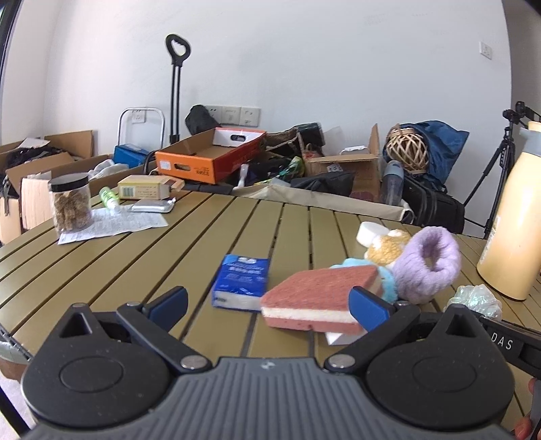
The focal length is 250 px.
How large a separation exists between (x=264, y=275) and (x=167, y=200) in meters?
0.38

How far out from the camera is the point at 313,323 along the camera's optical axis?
7.88 inches

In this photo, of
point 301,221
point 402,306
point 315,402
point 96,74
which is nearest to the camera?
point 315,402

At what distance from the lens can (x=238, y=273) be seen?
0.896 ft

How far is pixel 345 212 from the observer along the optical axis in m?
0.60

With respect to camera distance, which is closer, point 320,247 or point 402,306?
point 402,306

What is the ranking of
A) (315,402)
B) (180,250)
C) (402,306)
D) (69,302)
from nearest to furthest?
(315,402) < (402,306) < (69,302) < (180,250)

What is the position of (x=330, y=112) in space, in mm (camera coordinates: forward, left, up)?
(1019, -273, 500)

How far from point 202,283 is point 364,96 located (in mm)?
1062

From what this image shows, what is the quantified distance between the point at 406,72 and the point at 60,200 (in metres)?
1.33

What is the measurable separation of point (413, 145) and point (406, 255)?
84.2cm

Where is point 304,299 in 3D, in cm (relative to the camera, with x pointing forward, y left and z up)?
(20.5, -3.0, -6.1)

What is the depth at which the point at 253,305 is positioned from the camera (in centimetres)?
24.9

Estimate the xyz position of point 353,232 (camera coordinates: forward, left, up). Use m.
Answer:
(0.488, -0.171, -0.013)

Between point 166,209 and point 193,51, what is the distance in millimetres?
943

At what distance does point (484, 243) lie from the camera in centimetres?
50.9

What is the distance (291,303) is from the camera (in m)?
0.21

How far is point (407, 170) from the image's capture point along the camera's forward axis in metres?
0.91

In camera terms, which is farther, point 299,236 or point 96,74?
point 96,74

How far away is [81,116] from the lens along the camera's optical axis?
1.11 m

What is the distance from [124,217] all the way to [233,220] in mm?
219

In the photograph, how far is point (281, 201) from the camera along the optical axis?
63.3cm
